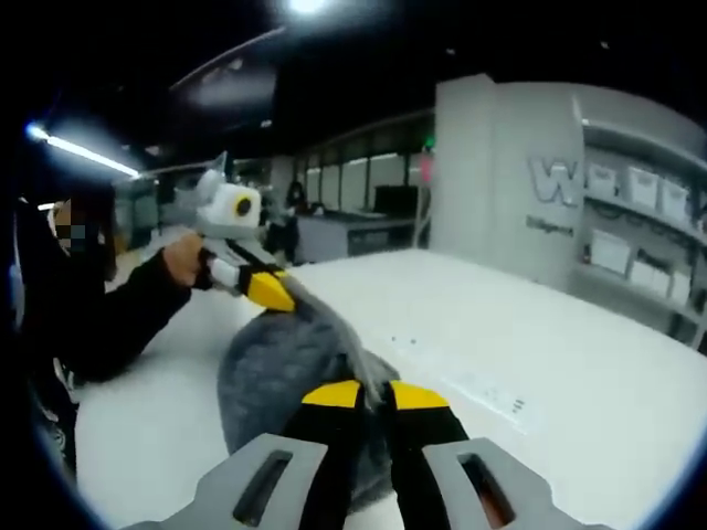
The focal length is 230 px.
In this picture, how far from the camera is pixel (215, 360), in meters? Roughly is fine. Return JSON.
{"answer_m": 0.29}
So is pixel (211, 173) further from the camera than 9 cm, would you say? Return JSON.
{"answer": true}
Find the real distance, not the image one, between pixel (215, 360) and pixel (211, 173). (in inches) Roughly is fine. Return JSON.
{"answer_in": 11}
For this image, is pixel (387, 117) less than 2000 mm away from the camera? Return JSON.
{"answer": false}
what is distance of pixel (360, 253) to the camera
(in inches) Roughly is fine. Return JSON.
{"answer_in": 93}
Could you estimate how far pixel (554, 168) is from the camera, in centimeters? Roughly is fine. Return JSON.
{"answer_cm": 156}
